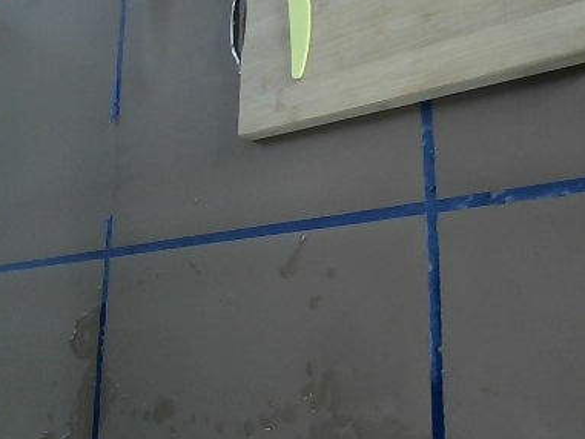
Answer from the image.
From the viewpoint of this shot, is point (321, 221) under 30 centimeters away? Reply YES or NO. NO
Point (131, 386) closer than point (450, 343)? Reply YES or NO. NO
From this vantage point, how far off is point (198, 266) (centimetres)? 67.9 centimeters
